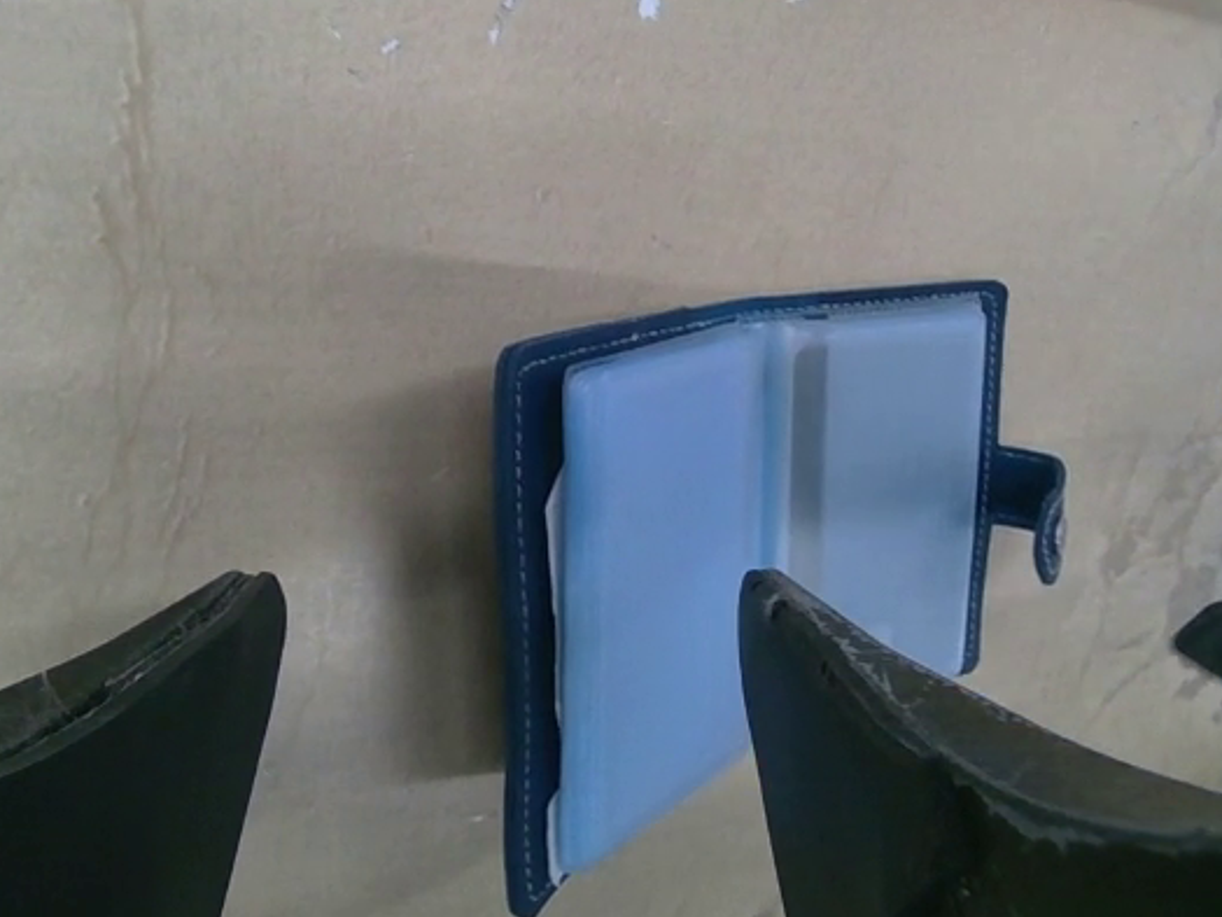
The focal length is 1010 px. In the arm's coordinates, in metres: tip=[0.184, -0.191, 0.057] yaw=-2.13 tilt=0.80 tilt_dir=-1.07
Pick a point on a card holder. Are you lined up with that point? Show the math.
Card holder: pixel (752, 435)
Going straight down, the gripper lands at: (402, 519)
Error right in the picture ≈ 0.071 m
Error up in the picture ≈ 0.013 m
Picture right, in the arm's axes = (cos(yaw), sin(yaw)) = (cos(-2.13), sin(-2.13)) = (-0.531, -0.848)
Picture up, in the arm's axes = (-sin(yaw), cos(yaw)) = (0.848, -0.531)
Move = error right × picture right + error up × picture up = 0.071 × (-0.531, -0.848) + 0.013 × (0.848, -0.531) = (-0.027, -0.067) m
Goal = tip + move = (0.184, -0.191) + (-0.027, -0.067) = (0.157, -0.258) m
Length of the move = √((-0.027)² + (-0.067)²) = 0.072 m
Lined up (within 0.02 m)? 0.072 ≥ 0.02, so no
